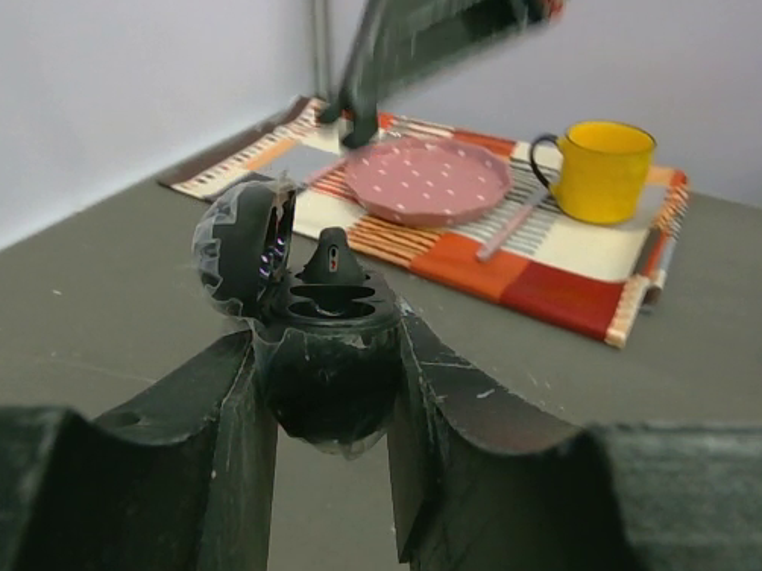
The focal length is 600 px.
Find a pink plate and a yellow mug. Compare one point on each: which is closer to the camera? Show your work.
Pink plate: pixel (413, 181), depth ≈ 71.9 cm
Yellow mug: pixel (609, 155), depth ≈ 58.9 cm
Depths: 58.9 < 71.9
Closer: yellow mug
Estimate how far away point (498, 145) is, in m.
0.785
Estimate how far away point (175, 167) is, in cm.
79.4
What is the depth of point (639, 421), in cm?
42.4
